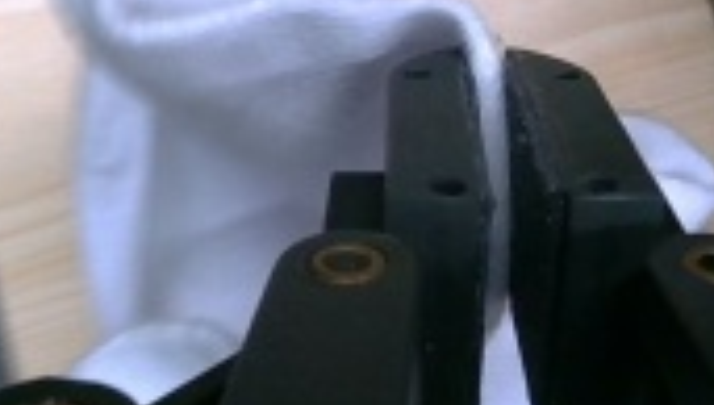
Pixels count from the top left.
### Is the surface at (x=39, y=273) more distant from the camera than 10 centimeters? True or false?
true

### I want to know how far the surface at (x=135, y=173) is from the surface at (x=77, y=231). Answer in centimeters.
About 1.9 centimeters.

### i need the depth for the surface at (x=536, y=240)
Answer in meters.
It's roughly 0.091 meters from the lens.

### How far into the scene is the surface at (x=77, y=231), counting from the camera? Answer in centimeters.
It's roughly 18.6 centimeters from the lens.

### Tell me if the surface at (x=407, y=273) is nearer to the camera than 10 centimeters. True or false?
true

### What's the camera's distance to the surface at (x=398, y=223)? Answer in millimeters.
Approximately 86 millimeters.

